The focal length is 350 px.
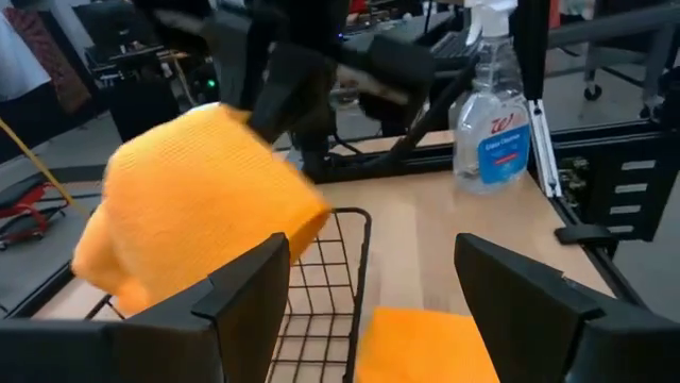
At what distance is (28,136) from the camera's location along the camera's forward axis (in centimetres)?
426.2

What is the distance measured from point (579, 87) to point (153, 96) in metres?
4.645

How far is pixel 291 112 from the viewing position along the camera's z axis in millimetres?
202

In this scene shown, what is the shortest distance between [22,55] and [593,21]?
18.704ft

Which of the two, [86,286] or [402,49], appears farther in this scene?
[86,286]

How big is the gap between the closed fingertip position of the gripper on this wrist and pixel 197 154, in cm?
8.9

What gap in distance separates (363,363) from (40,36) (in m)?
5.809

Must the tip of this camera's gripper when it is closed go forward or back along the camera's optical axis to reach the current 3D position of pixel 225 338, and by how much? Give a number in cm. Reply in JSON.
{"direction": "back", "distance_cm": 4.6}

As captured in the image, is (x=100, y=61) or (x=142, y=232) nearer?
(x=142, y=232)

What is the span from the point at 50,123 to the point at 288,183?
585.9 centimetres

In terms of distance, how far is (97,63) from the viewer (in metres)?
4.061

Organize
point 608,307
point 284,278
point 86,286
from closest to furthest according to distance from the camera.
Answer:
1. point 608,307
2. point 284,278
3. point 86,286

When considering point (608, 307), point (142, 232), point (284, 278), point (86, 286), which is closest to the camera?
point (608, 307)

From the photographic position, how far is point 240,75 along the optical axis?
7.66 inches

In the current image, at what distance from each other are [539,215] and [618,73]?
3645 mm

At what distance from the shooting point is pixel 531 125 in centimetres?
53.4

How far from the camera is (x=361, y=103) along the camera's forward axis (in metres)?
0.223

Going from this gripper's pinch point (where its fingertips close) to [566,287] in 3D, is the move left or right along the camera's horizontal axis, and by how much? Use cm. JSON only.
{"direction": "right", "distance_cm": 3.5}

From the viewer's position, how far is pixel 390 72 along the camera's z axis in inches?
7.49

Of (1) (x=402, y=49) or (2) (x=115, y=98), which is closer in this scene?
(1) (x=402, y=49)

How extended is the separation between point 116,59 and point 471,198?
485.1cm

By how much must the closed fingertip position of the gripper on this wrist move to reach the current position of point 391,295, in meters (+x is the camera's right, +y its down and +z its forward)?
(0.046, 0.096, 0.286)

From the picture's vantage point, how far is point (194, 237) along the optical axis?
0.143 meters

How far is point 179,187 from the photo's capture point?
0.143m

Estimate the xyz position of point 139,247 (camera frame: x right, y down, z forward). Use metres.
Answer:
(-0.085, 0.022, 0.144)

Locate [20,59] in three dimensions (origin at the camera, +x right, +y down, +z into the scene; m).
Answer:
(-3.724, -1.574, 3.950)

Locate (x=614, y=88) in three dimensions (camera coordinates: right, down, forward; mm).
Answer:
(2328, -911, 2915)
